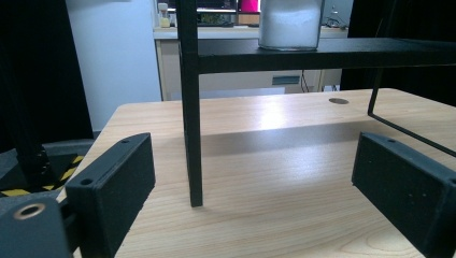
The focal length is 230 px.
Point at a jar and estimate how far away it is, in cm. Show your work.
Pixel: (290, 25)
Edge pixels: (259, 25), (319, 25)
Size in the image = 319 − 259 = 60 px
Real size ≈ 5.2 cm
Depth = focal length × real size ÷ size in the image = 230 × 5.2 ÷ 60 = 19.9 cm
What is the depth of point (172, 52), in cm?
158.1
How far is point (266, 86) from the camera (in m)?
1.816
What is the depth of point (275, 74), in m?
1.796
